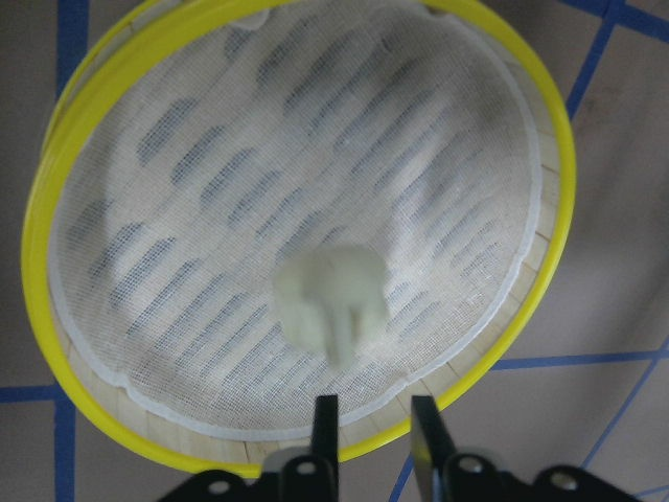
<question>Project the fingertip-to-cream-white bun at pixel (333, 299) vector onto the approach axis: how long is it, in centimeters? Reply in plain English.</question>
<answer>Projected onto the approach axis, the distance from the fingertips to the cream-white bun at pixel (333, 299) comes to 6.3 centimeters.</answer>
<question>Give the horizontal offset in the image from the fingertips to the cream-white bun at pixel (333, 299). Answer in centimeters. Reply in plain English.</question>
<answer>Measured left/right from the fingertips, the cream-white bun at pixel (333, 299) sits 1.4 centimeters to the left.</answer>
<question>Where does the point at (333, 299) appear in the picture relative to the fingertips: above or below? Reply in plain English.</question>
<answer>The point at (333, 299) appears above the fingertips in the picture.</answer>
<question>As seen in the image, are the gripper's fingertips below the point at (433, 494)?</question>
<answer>No.</answer>
